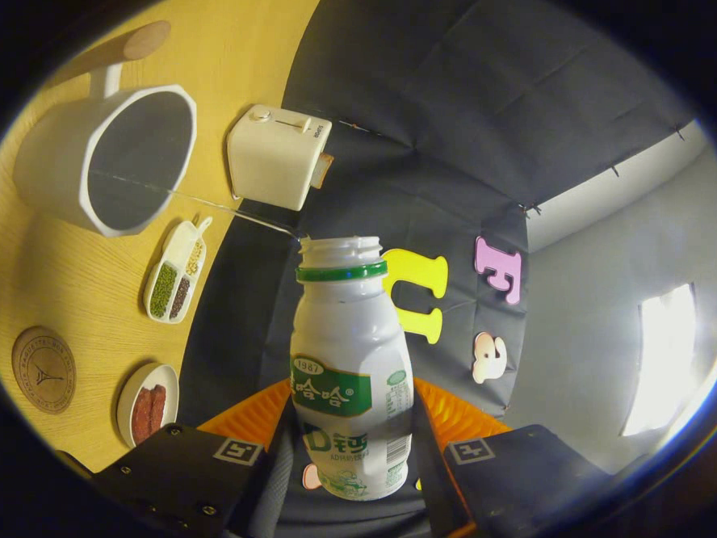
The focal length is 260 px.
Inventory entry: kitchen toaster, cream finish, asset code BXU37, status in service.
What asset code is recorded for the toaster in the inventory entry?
BXU37
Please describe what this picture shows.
A gripper with orange fingers holds a white and green plastic bottle, with a thin stream of liquid between it and a large white cup on a wooden table that also holds a toaster, small dishes and a round coaster.
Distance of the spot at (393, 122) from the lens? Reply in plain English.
Around 1.083 m.
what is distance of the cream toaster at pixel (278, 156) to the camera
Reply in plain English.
0.597 m or so.
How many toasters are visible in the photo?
There is one toaster visible in the photo.
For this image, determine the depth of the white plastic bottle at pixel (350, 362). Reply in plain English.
It's about 0.090 m away.
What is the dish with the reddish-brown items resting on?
The dish is resting on the yellow wood-grain tabletop.
